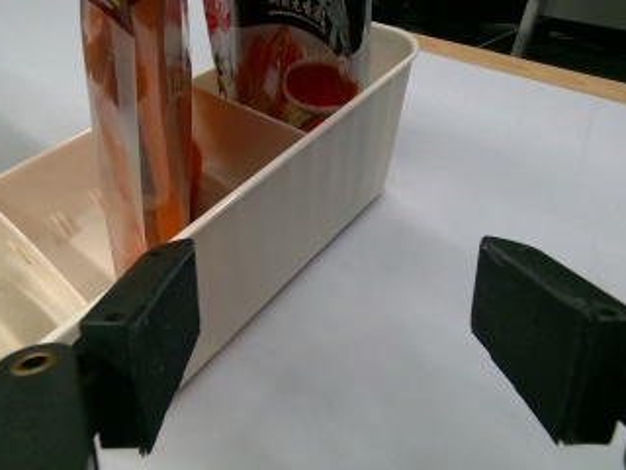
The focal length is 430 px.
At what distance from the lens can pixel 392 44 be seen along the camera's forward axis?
223 mm

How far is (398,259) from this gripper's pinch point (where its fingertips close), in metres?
0.133

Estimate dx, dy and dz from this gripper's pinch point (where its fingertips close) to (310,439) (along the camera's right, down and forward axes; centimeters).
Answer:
(-0.6, 7.8, 6.3)

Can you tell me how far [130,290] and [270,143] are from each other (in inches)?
6.61

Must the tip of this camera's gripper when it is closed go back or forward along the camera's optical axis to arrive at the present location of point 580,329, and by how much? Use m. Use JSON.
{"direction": "back", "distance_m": 0.046}

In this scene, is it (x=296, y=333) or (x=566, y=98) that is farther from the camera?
(x=566, y=98)

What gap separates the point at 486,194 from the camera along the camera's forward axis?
0.891 feet

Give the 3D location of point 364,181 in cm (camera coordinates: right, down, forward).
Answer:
(2.8, -2.9, 23.1)

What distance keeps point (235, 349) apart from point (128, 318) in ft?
0.470

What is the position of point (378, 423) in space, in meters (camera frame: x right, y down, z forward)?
(0.027, 0.080, 0.180)

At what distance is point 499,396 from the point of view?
18.7 centimetres

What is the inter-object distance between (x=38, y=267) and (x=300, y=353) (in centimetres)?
14.4

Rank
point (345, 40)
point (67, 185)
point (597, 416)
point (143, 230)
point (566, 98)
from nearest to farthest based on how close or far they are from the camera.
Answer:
point (597, 416) → point (143, 230) → point (345, 40) → point (67, 185) → point (566, 98)

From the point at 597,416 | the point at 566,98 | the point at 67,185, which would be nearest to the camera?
the point at 597,416

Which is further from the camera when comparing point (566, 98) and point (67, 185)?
point (566, 98)

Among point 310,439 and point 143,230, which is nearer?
point 143,230

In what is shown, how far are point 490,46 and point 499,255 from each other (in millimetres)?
2006

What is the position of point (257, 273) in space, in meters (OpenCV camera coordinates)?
(-0.024, 0.016, 0.183)

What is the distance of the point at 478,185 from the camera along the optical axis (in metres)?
0.278

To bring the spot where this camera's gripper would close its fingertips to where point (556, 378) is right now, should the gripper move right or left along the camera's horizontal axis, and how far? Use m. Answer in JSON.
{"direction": "right", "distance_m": 0.036}

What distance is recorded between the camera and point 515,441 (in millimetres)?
175

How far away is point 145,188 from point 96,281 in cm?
13.7

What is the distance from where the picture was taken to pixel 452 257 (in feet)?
0.783

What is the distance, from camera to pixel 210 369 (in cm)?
19.6

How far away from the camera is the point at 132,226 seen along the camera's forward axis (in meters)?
0.126

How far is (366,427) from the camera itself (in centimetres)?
17.8

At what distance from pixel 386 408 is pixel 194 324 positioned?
0.393 ft
